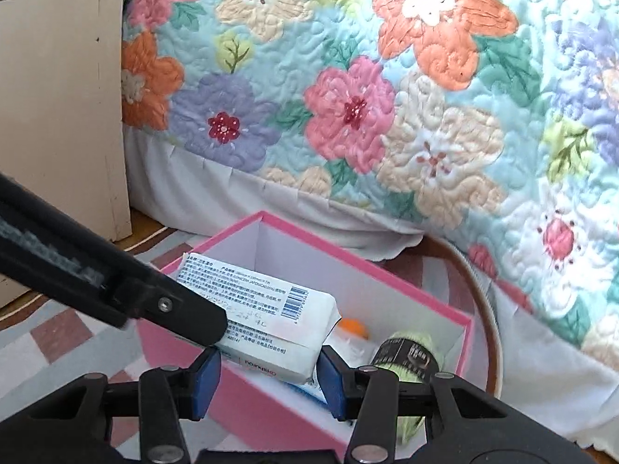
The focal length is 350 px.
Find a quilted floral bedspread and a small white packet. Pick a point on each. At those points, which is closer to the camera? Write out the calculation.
Quilted floral bedspread: pixel (463, 97), depth: about 25.2 cm
Small white packet: pixel (279, 327), depth: about 13.6 cm
Comparison: 13.6 < 25.2
Closer to the camera: small white packet
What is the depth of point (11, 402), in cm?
28.7
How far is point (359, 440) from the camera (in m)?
0.06
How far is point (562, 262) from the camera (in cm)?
25.2
